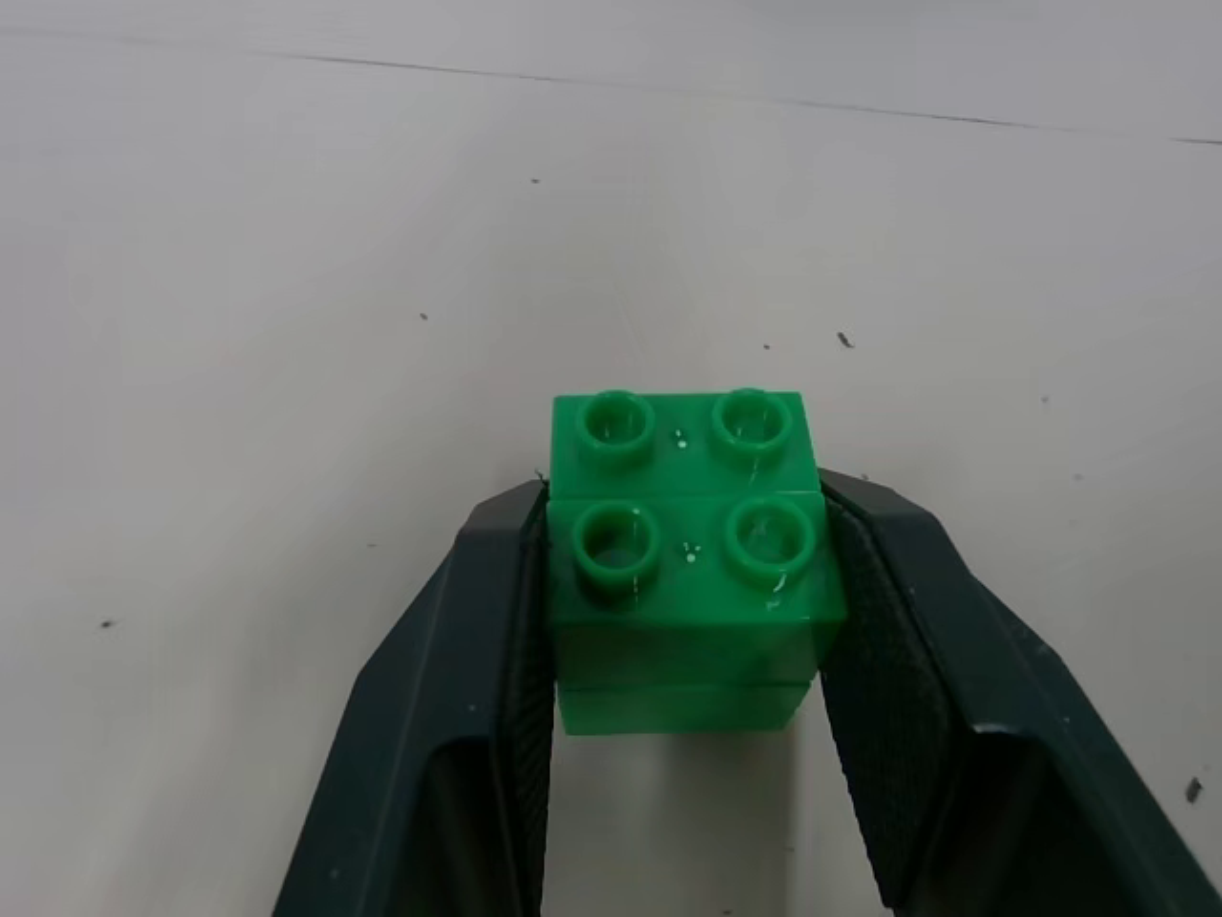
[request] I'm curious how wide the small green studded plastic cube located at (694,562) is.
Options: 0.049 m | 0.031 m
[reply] 0.031 m
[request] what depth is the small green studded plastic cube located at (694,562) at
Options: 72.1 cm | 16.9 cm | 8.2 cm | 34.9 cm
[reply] 8.2 cm
